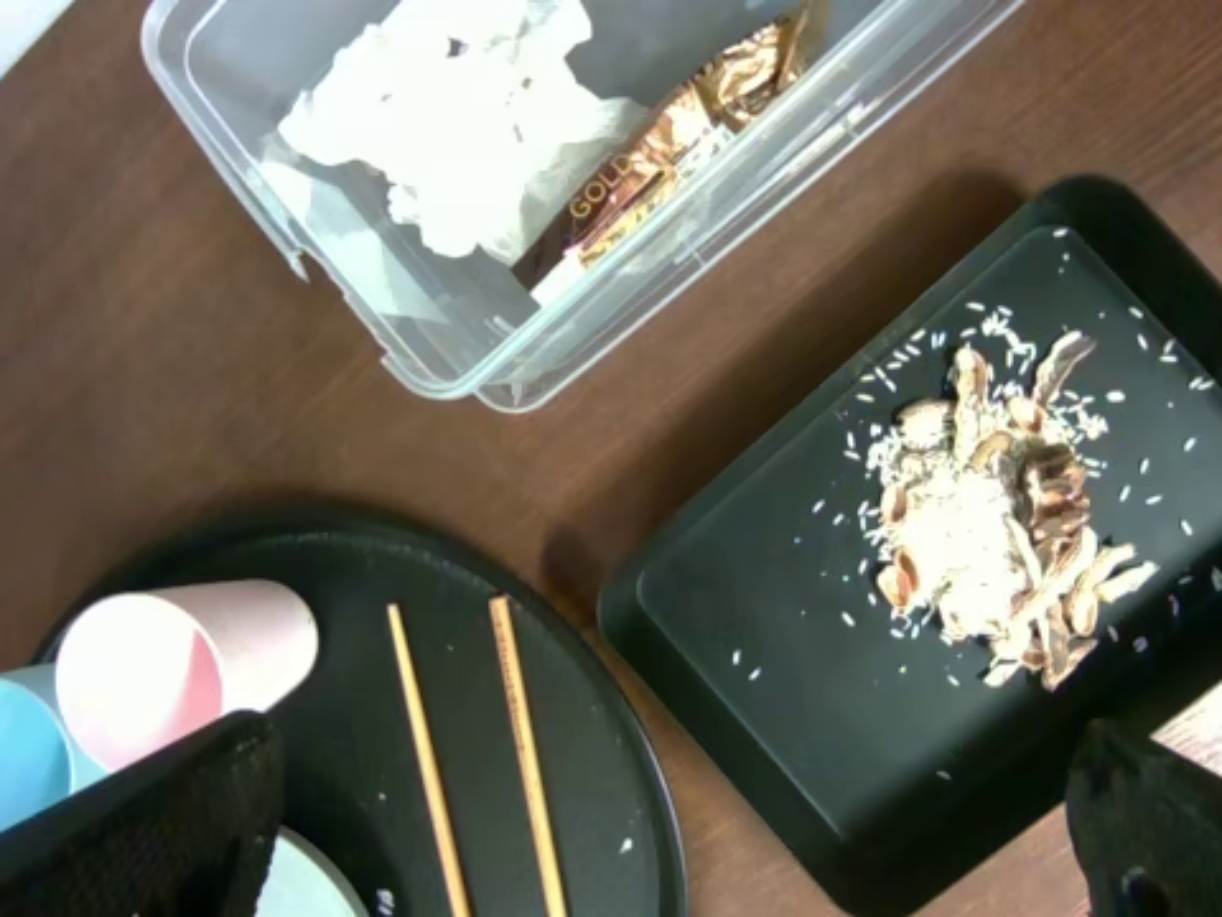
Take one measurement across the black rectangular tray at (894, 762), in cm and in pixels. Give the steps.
Actual span ≈ 19.3 cm
Edges: (839, 372), (1153, 730)
Apparent span = √((1153 - 839)² + (730 - 372)²) = 476 px
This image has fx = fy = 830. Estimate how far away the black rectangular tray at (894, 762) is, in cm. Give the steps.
Depth = focal length · actual span / apparent span = 830 · 19.3 / 476 = 33.7 cm
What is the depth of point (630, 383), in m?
0.38
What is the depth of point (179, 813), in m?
0.08
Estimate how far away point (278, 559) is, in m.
0.41
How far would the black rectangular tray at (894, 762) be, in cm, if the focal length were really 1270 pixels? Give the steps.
Depth = focal length · actual span / apparent span = 1270 · 19.3 / 476 = 51.5 cm
